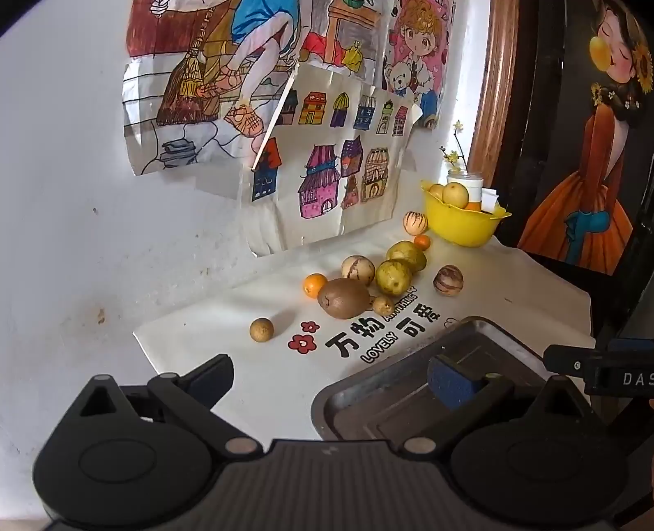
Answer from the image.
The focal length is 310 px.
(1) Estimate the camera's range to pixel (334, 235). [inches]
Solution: 20.1 in
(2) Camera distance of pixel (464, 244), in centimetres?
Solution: 61.8 cm
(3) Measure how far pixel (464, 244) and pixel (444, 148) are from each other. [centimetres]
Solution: 23.8 cm
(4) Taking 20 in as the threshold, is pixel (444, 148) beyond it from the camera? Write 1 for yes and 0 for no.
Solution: 1
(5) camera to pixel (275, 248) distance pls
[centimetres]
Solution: 40.7 cm
